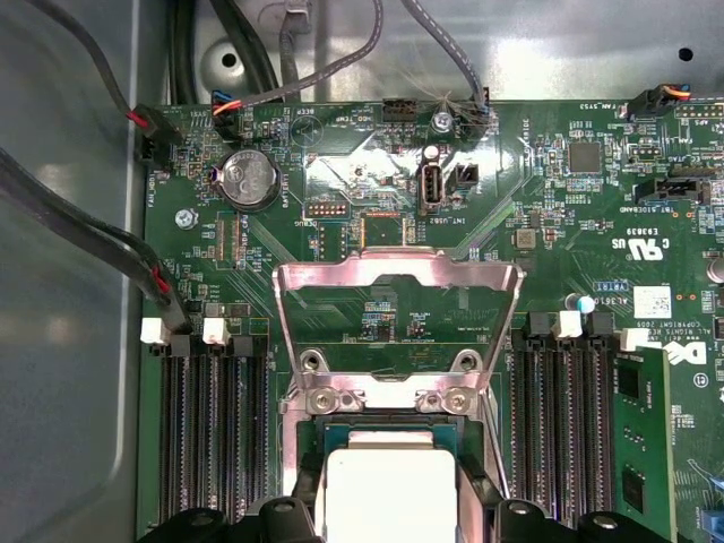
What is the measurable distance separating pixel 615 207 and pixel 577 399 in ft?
0.23

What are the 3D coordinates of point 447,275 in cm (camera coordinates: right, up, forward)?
(2.1, 0.0, 11.1)

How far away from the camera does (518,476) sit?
15.4 cm

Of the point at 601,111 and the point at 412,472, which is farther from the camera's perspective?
the point at 601,111

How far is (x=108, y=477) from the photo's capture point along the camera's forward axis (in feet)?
0.48

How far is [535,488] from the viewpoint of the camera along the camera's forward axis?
154 mm

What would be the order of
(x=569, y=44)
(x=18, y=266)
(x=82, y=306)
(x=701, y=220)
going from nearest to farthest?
(x=18, y=266)
(x=82, y=306)
(x=701, y=220)
(x=569, y=44)

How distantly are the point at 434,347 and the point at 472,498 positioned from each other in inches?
2.03

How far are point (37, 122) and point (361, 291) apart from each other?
0.350ft

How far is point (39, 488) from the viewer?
4.61 inches

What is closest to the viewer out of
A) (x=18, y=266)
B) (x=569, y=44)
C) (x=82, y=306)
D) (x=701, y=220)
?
(x=18, y=266)

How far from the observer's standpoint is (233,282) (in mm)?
163

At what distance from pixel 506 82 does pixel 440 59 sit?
0.03m

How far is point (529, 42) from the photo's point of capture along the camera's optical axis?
18.1 centimetres

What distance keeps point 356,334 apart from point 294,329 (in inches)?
0.88

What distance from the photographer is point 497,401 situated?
15.7 centimetres

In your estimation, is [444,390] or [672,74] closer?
[444,390]

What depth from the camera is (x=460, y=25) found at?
0.599 feet

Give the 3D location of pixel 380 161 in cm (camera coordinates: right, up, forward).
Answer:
(0.7, 4.3, 16.5)

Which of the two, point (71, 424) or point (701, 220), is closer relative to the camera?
point (71, 424)

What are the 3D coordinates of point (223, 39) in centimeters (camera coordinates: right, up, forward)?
(-5.8, 10.0, 18.6)

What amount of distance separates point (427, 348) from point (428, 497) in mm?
48

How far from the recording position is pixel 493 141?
0.540ft
